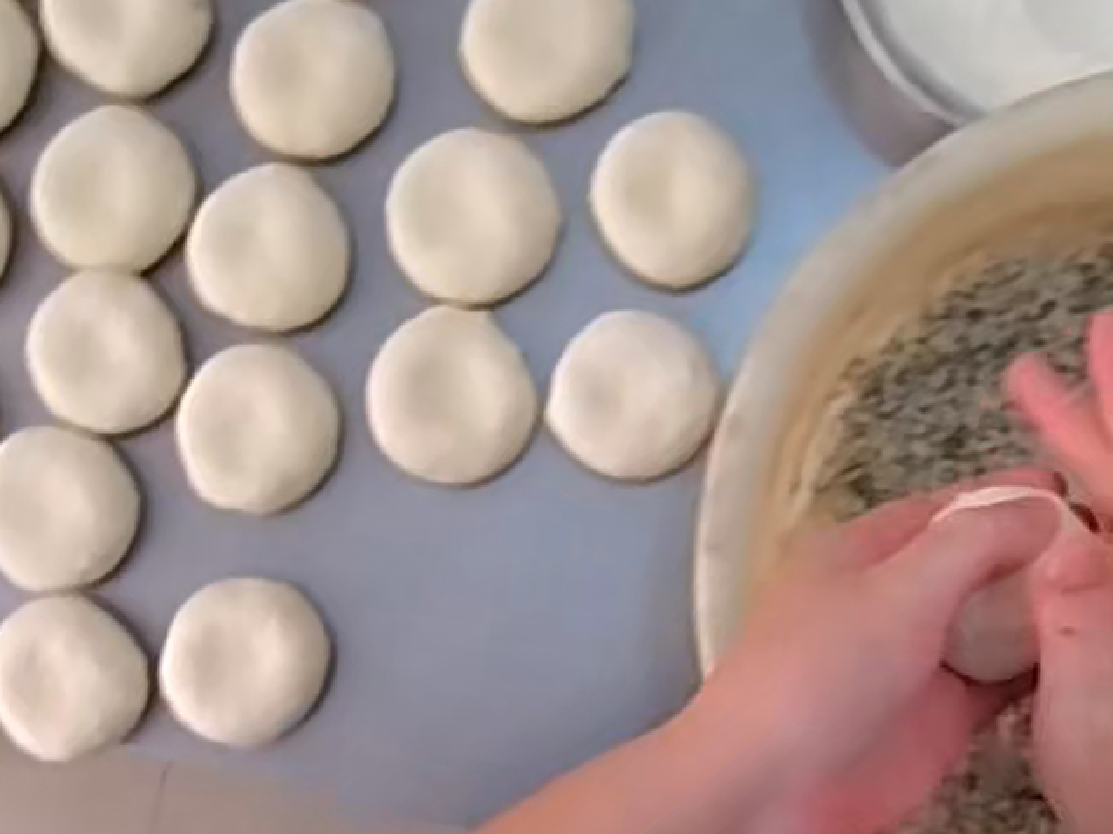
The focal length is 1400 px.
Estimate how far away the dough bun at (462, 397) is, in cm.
60.0
